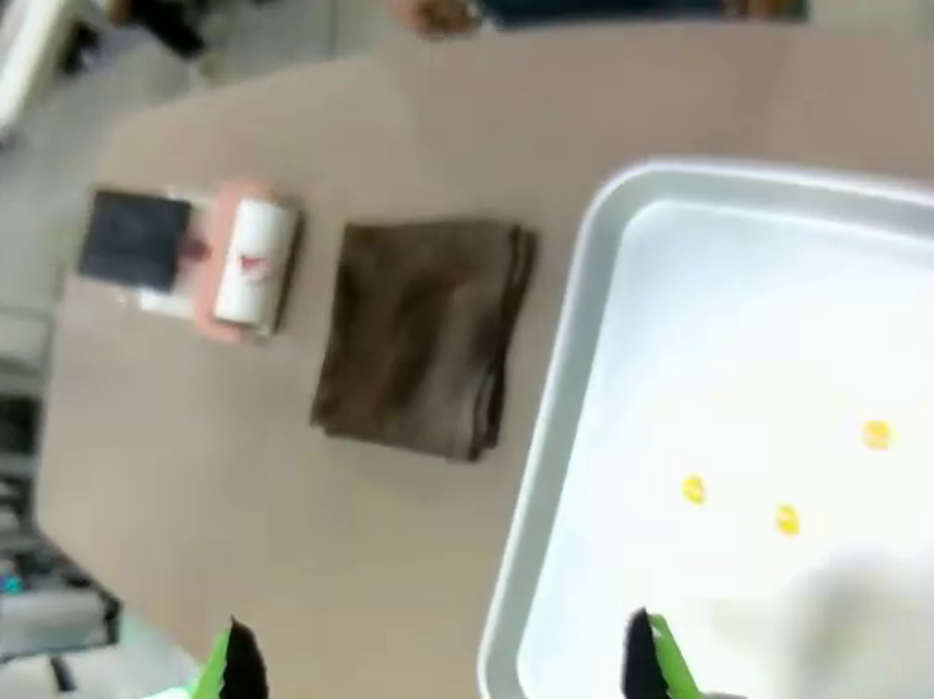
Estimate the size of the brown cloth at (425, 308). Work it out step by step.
Actual span ≈ 15.8 cm
Edges: (399, 445), (443, 222)
Span in pixels = √((443 - 399)² + (445 - 222)²) = 227 px
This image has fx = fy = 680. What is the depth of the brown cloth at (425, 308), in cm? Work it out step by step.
Distance from the camera = focal length · actual span / span in pixels = 680 · 15.8 / 227 = 47.3 cm
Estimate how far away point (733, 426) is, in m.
0.346
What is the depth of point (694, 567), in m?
0.353
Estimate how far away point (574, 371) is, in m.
0.388
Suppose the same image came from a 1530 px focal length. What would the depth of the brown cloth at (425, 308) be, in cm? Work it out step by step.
Distance from the camera = focal length · actual span / span in pixels = 1530 · 15.8 / 227 = 106.5 cm
